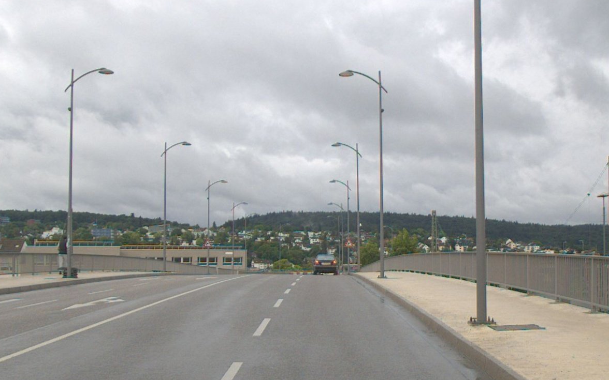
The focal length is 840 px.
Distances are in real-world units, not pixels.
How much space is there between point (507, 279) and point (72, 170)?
21167mm

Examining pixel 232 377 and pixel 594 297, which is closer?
pixel 232 377

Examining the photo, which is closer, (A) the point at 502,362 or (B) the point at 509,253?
(A) the point at 502,362

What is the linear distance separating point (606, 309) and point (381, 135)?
2299 centimetres

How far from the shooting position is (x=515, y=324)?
38.6 ft

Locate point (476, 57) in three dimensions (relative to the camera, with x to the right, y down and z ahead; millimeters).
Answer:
(2858, -2098, 13856)

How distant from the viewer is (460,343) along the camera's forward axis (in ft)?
36.0

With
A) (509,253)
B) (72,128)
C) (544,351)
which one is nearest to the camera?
(544,351)

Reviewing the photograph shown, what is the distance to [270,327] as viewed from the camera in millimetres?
13397

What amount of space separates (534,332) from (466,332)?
3.77ft

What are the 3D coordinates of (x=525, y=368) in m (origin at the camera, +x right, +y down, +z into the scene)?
(2.14, 1.65, 7.97)

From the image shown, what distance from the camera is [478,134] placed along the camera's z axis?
1369 cm

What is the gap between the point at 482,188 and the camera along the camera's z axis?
1367 cm

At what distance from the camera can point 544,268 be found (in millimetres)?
18835

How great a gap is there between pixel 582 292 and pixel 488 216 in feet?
11.3

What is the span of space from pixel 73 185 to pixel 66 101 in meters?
3.49

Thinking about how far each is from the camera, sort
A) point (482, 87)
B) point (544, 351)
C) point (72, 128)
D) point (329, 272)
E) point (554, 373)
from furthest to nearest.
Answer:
point (329, 272)
point (72, 128)
point (482, 87)
point (544, 351)
point (554, 373)

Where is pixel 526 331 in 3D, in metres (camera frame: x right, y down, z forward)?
(2.92, 1.77, 10.80)

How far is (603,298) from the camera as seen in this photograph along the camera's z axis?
14.6m

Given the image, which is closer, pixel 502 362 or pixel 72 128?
pixel 502 362

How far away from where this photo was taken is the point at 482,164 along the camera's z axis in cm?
1375

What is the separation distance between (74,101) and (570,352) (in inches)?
1245

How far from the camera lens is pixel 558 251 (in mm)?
17552
